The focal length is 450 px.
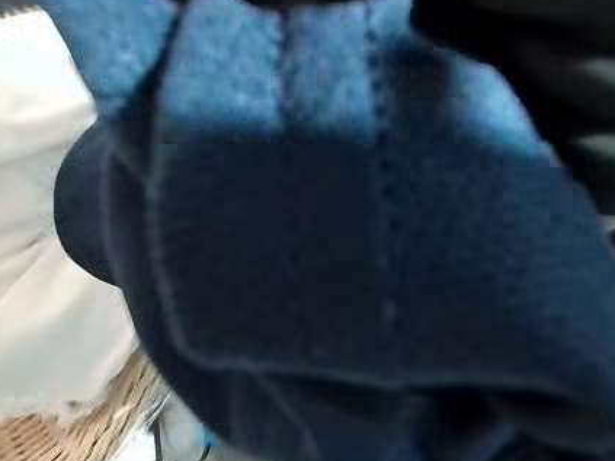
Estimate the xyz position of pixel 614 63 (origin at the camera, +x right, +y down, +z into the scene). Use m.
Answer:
(0.038, -0.021, 0.056)

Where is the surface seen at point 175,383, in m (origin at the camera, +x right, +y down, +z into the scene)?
(-0.022, 0.026, 0.077)

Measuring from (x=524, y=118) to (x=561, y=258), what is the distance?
1.8 centimetres

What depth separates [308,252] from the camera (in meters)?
0.048

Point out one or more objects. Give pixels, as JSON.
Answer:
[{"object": "blue cloth", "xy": [361, 303]}]

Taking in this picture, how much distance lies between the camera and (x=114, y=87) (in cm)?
5.5

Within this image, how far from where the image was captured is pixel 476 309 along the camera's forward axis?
0.046 m

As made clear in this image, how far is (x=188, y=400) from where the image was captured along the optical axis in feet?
0.244

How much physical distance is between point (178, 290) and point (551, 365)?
0.140 feet

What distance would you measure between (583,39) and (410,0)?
22 millimetres

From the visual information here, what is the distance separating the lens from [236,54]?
0.175 ft

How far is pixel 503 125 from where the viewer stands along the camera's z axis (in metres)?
0.052

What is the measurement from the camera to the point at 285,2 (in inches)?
2.40

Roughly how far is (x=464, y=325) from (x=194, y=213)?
0.031 metres

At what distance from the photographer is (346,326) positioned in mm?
48
